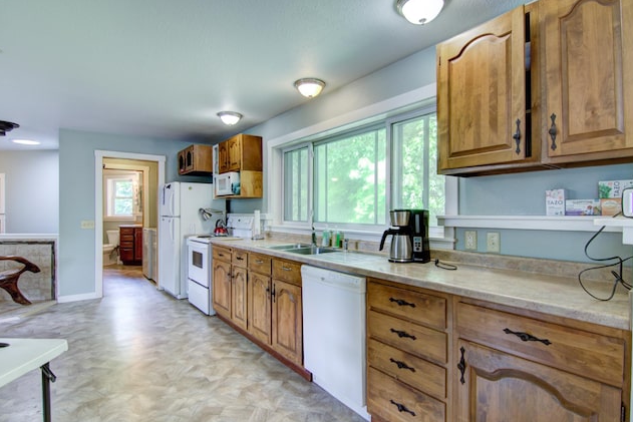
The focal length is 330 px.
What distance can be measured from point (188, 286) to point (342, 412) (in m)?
3.03

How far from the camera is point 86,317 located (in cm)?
381

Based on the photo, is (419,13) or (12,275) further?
(12,275)

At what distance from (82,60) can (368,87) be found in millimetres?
2134

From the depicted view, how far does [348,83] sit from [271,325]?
6.96 feet

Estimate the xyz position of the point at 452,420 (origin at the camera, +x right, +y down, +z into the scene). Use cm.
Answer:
(59, 91, 144)

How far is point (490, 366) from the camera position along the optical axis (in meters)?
1.33

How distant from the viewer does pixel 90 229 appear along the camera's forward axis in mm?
4614

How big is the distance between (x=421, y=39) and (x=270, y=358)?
2.62m

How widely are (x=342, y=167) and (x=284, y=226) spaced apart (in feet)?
3.38

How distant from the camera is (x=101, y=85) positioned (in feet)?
9.61

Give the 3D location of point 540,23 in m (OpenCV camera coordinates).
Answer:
(0.96, -0.81, 1.43)

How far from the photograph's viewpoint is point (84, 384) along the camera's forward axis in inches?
91.4

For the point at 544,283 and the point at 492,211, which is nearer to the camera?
the point at 544,283

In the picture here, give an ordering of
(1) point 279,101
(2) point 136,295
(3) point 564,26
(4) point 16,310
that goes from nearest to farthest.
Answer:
(3) point 564,26, (1) point 279,101, (4) point 16,310, (2) point 136,295

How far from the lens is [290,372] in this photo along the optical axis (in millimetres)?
2508

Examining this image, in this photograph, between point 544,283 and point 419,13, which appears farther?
point 419,13

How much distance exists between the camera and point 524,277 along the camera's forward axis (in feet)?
5.29

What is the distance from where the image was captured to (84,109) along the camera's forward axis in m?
3.62

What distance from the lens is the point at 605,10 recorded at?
4.12 feet

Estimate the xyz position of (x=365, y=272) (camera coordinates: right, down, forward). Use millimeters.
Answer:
(273, 339, 1848)

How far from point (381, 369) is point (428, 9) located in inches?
74.5

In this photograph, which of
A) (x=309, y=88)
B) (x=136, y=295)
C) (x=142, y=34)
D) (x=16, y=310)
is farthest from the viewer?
(x=136, y=295)
